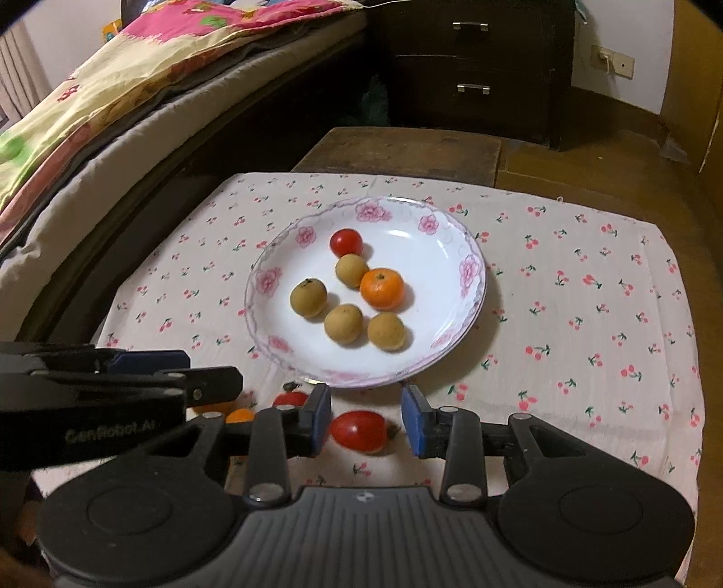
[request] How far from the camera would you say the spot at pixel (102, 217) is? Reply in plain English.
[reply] Its depth is about 0.303m.
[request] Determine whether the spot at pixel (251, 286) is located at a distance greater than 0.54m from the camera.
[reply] no
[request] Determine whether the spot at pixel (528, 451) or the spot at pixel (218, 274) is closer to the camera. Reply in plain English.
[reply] The spot at pixel (528, 451) is nearer.
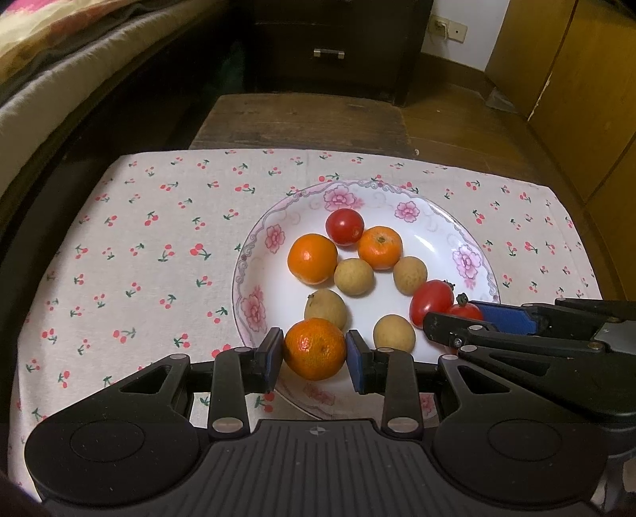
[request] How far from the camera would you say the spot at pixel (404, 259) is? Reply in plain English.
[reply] Its depth is about 0.209m.
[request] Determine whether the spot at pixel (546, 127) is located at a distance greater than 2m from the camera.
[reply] no
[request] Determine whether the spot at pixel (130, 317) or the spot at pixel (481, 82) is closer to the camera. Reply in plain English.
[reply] The spot at pixel (130, 317) is nearer.
